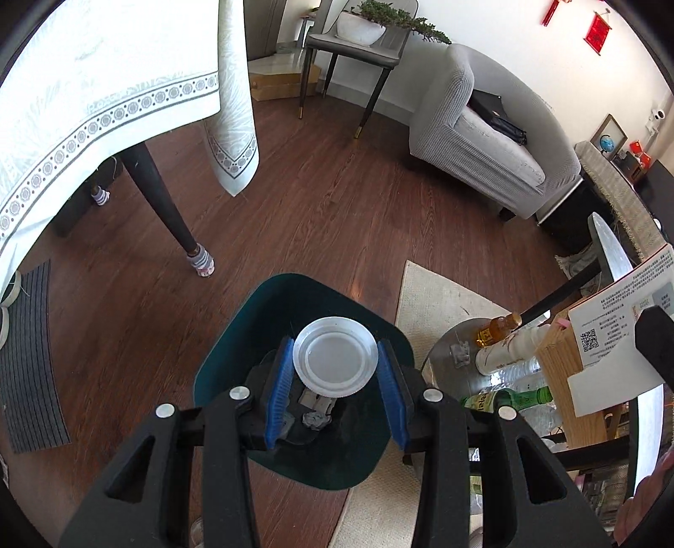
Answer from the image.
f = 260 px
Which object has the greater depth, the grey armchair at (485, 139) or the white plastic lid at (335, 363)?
grey armchair
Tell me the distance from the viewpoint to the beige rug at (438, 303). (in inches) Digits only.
28
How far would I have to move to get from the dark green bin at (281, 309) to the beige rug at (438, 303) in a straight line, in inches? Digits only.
20
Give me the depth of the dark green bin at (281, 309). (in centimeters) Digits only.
39
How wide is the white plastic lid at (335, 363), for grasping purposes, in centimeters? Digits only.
4
